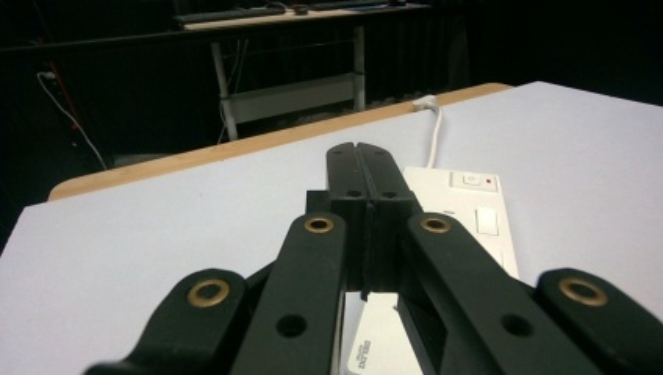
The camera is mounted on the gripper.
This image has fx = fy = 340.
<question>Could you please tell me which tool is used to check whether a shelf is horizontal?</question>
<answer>A spirit level</answer>
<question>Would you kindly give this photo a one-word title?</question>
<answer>Gripper</answer>
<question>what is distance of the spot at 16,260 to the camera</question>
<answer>about 278 mm</answer>
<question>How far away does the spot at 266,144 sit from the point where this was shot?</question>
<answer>about 492 mm</answer>
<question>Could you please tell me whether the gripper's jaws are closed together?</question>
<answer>Yes, they're closed.</answer>
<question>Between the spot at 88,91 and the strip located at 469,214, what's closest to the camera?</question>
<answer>the strip located at 469,214</answer>
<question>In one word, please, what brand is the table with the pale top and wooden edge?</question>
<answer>Unknown</answer>
